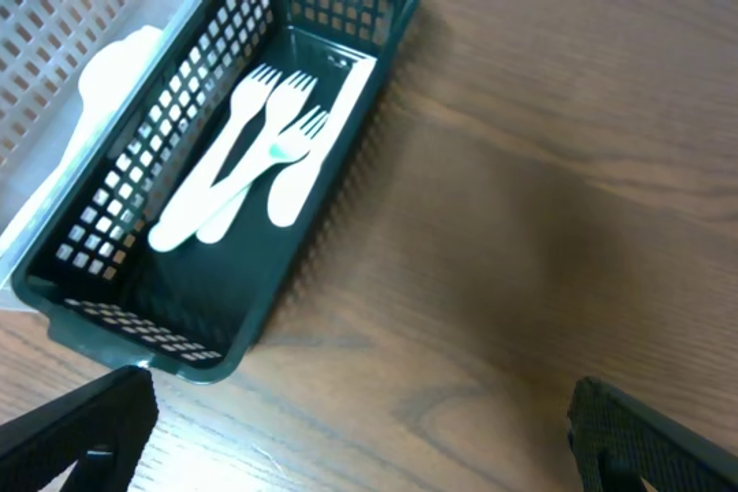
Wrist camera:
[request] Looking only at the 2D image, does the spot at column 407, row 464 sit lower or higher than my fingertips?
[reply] In the 2D image, the spot at column 407, row 464 appears lower than the fingertips.
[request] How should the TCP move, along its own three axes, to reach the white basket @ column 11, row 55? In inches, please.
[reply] Move the gripper 9.3 in to the left, 2.5 in up and 9.9 in forward.
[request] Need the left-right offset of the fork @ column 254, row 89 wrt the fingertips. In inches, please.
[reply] 3.3 in to the left, roughly.
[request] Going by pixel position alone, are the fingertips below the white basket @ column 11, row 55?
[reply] Yes.
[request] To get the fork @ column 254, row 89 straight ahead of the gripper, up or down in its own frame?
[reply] In the end effector's frame, pointing straight at the fork @ column 254, row 89 requires the gripper to move up.
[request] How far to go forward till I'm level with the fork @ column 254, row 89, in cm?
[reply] 29.4 cm from the fingertips.
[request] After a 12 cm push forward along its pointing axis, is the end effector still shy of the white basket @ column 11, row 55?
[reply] Yes
